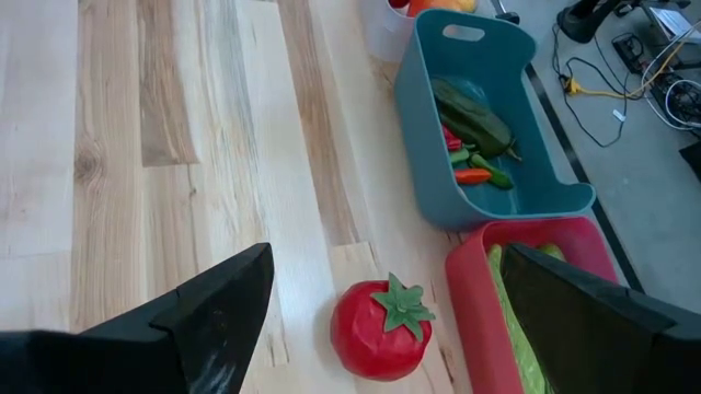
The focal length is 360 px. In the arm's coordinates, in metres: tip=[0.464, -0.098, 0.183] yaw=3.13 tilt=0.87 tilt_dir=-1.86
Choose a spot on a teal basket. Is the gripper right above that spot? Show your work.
Teal basket: pixel (471, 49)
Going straight down, the gripper lands at: (295, 327)
Offset right in the picture ≈ 0.156 m
Offset up in the picture ≈ 0.277 m
Picture right, in the arm's axes = (cos(yaw), sin(yaw)) = (cos(3.13), sin(3.13)) = (-1.000, 0.012)
Picture up, in the arm's axes = (-sin(yaw), cos(yaw)) = (-0.012, -1.000)
Move = offset right × picture right + offset up × picture up = 0.156 × (-1.000, 0.012) + 0.277 × (-0.012, -1.000) = (-0.159, -0.275) m
New position = tip + move = (0.464, -0.098) + (-0.159, -0.275) = (0.305, -0.373) m
Length of the move = √((-0.159)² + (-0.275)²) = 0.318 m
Lined up (within 0.02 m)? 0.318 ≥ 0.02, so no
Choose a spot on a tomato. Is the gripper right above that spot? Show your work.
Tomato: pixel (380, 326)
Going straight down, the gripper lands at: (295, 327)
Offset right in the picture ≈ 0.043 m
Offset up in the picture ≈ -0.005 m
Picture right, in the arm's axes = (cos(yaw), sin(yaw)) = (cos(3.13), sin(3.13)) = (-1.000, 0.012)
Picture up, in the arm's axes = (-sin(yaw), cos(yaw)) = (-0.012, -1.000)
Move = offset right × picture right + offset up × picture up = 0.043 × (-1.000, 0.012) + (-0.005) × (-0.012, -1.000) = (-0.043, 0.006) m
New position = tip + move = (0.464, -0.098) + (-0.043, 0.006) = (0.421, -0.092) m
Length of the move = √((-0.043)² + 0.006²) = 0.043 m
Lined up (within 0.02 m)? 0.043 ≥ 0.02, so no
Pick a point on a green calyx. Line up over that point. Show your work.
Green calyx: pixel (400, 300)
Going straight down, the gripper lands at: (295, 327)
Offset right in the picture ≈ 0.059 m
Offset up in the picture ≈ 0.013 m
Picture right, in the arm's axes = (cos(yaw), sin(yaw)) = (cos(3.13), sin(3.13)) = (-1.000, 0.012)
Picture up, in the arm's axes = (-sin(yaw), cos(yaw)) = (-0.012, -1.000)
Move = offset right × picture right + offset up × picture up = 0.059 × (-1.000, 0.012) + 0.013 × (-0.012, -1.000) = (-0.059, -0.012) m
New position = tip + move = (0.464, -0.098) + (-0.059, -0.012) = (0.405, -0.110) m
Length of the move = √((-0.059)² + (-0.012)²) = 0.060 m
Already lined up (within 0.02 m)? 0.060 ≥ 0.02, so no
